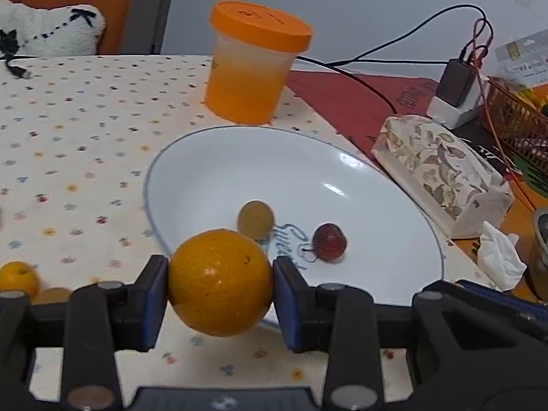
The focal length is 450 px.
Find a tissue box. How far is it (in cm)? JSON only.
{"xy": [439, 174], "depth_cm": 37.5}
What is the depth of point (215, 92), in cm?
45.3
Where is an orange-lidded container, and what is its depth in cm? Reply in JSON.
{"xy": [252, 62], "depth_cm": 41.7}
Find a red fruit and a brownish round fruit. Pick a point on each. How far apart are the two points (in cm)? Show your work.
Red fruit: at (329, 242), depth ≈ 29.1 cm
Brownish round fruit: at (255, 219), depth ≈ 29.1 cm
Offset across the image ≈ 5.2 cm
Depth offset = 29.1 - 29.1 = 0.0 cm
Distance = √(offset across the image² + depth offset²) = √(5.2² + 0.0²) = 5.2 cm
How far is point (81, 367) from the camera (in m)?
0.07
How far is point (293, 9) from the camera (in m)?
1.22
